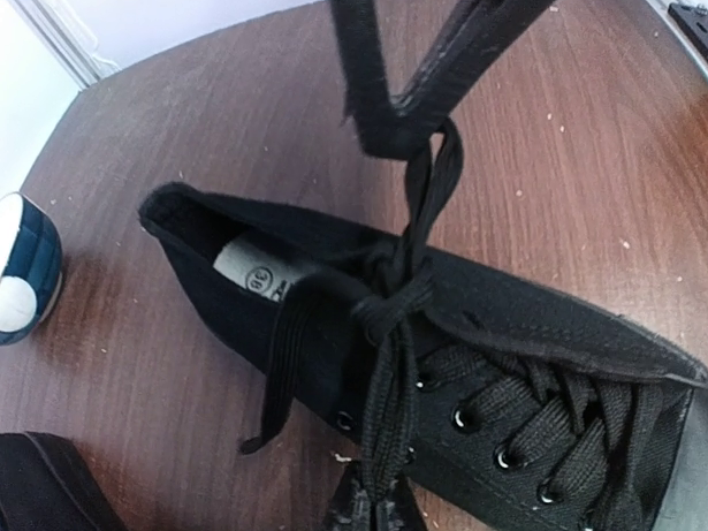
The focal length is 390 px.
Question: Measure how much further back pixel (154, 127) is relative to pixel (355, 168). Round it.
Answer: 0.09 meters.

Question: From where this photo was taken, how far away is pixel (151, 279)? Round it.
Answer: 0.21 meters.

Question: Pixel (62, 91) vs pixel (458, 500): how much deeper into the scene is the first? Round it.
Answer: 0.34 meters.

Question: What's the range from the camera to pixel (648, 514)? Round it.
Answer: 0.07 meters.

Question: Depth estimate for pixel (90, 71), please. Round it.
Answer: 0.46 meters.

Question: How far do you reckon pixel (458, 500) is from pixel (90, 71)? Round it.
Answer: 0.69 meters.

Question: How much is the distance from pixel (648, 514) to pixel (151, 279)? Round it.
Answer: 0.26 meters.

